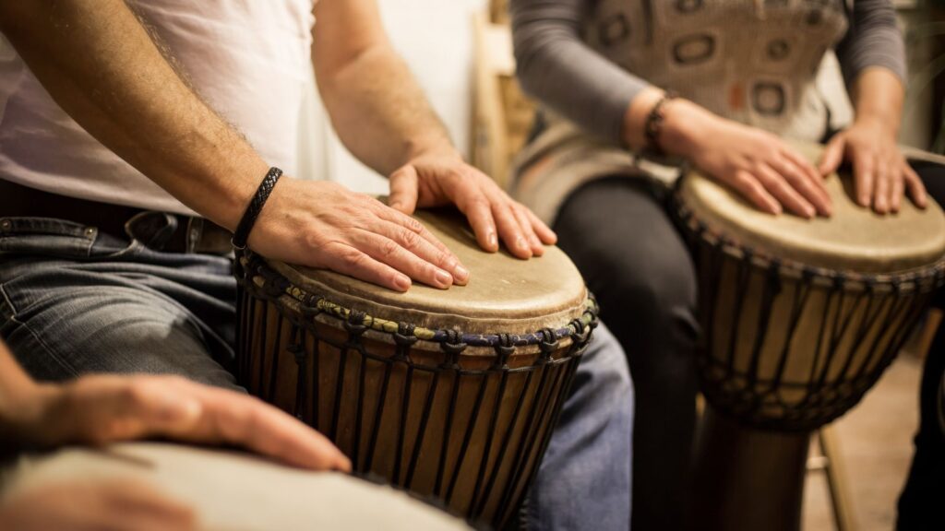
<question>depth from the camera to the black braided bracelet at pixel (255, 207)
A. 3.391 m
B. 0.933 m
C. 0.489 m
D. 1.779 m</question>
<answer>B</answer>
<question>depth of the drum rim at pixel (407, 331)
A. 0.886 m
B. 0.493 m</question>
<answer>A</answer>
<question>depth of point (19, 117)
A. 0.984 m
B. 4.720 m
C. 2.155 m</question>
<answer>A</answer>
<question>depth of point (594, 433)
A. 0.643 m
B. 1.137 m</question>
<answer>B</answer>
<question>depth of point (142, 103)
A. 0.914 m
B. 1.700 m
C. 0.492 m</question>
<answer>A</answer>
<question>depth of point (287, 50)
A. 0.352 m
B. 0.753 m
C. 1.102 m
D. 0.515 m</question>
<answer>C</answer>
